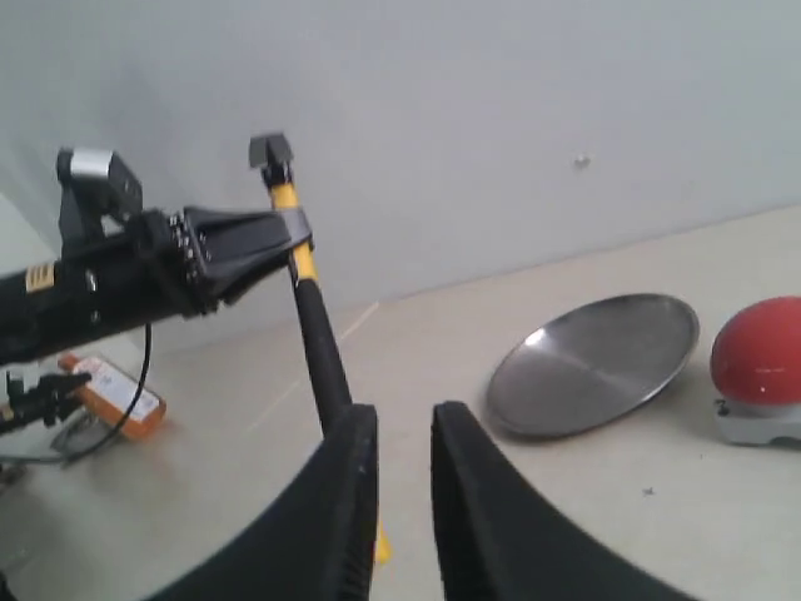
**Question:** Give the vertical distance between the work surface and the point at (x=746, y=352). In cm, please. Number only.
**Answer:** 6.4

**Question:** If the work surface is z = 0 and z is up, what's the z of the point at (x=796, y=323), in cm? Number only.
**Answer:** 7.0

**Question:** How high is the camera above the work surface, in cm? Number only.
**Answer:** 30.7

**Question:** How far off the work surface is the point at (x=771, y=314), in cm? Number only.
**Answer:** 7.3

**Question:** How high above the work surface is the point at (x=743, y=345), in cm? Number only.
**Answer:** 6.6

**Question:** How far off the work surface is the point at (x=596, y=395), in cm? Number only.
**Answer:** 0.0

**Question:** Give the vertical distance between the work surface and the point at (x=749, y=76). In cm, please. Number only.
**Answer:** 14.1

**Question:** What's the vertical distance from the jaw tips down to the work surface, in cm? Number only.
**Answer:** 24.9

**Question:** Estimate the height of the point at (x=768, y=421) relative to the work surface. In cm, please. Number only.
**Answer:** 2.7

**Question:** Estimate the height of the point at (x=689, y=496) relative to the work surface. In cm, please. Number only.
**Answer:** 0.0

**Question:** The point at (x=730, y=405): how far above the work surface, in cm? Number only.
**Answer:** 2.8

